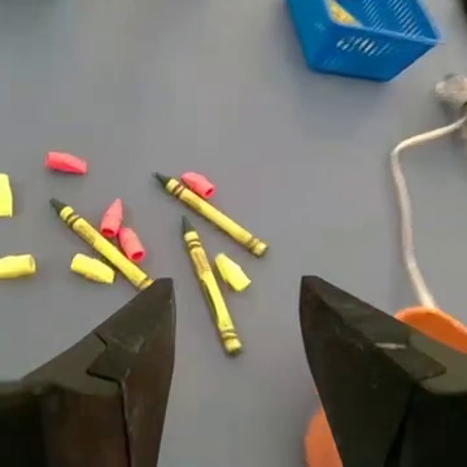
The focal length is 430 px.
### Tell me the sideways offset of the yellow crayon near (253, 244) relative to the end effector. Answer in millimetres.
26 mm to the right

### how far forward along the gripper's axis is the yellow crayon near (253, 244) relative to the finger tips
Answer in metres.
0.163 m

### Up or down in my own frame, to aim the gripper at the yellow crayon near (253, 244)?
down

